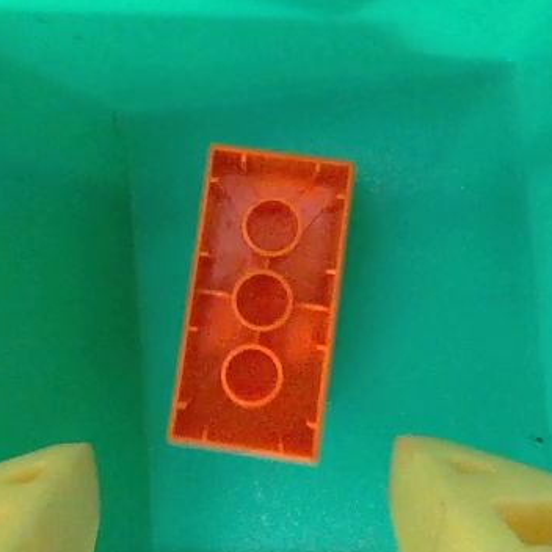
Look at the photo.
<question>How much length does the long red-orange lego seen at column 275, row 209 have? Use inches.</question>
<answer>approx. 2.5 in</answer>
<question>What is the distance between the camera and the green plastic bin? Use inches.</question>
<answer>approx. 4.7 in</answer>
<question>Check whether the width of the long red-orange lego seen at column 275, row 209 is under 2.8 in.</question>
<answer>yes</answer>
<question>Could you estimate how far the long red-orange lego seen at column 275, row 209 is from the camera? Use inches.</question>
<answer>approx. 5.1 in</answer>
